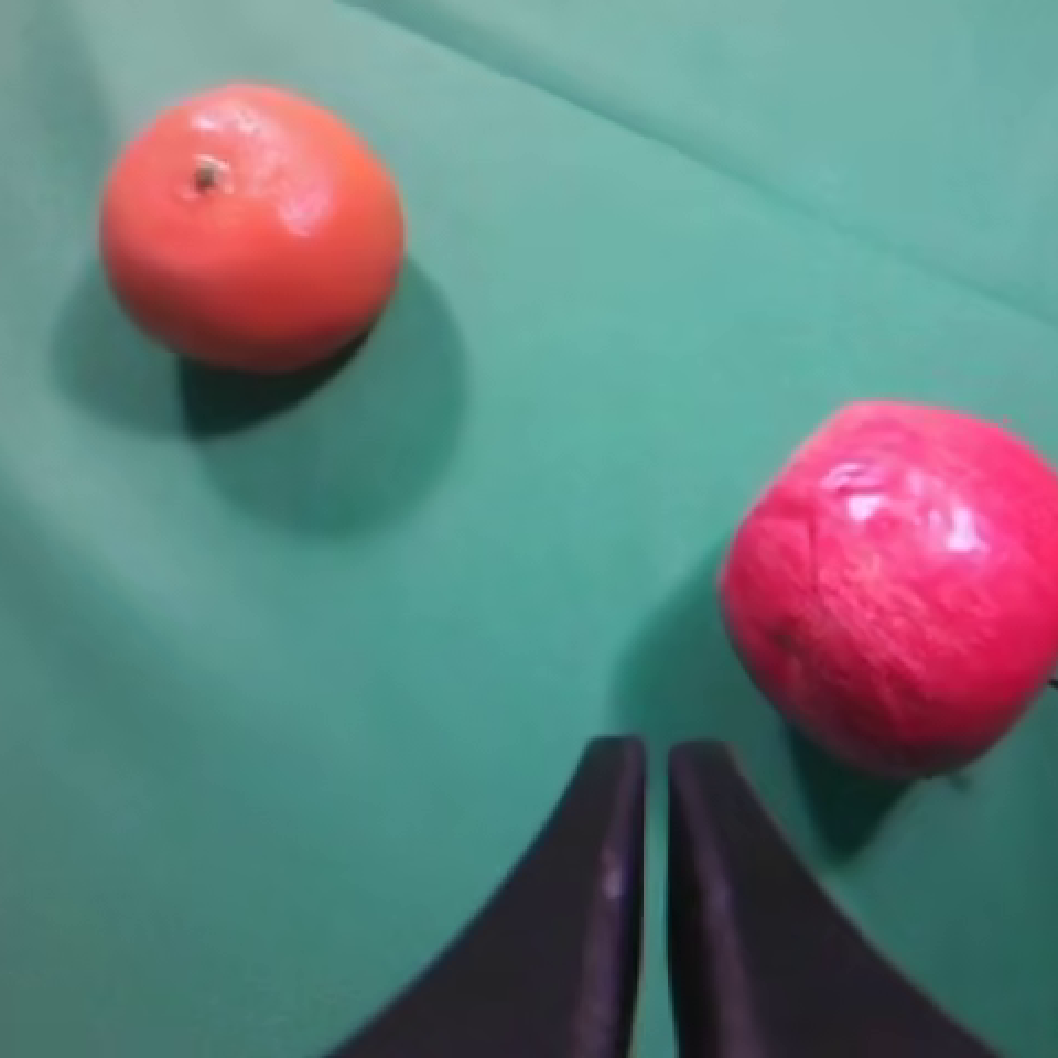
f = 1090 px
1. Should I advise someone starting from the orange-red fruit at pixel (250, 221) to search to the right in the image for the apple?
Yes.
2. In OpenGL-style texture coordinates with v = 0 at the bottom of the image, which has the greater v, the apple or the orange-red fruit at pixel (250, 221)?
The orange-red fruit.
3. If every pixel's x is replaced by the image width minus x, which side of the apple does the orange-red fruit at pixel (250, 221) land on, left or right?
Right.
